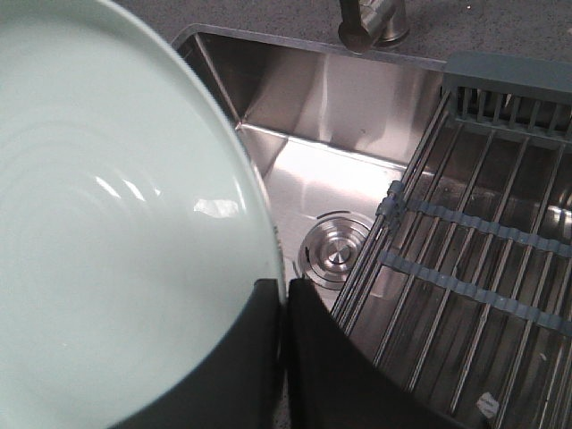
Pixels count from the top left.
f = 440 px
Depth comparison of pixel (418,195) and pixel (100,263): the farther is pixel (418,195).
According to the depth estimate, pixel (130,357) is 15.3cm from the camera.
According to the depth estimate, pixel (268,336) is 8.7cm from the camera.
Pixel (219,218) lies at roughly 15.1cm from the camera.
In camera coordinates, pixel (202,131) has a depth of 15.2cm.
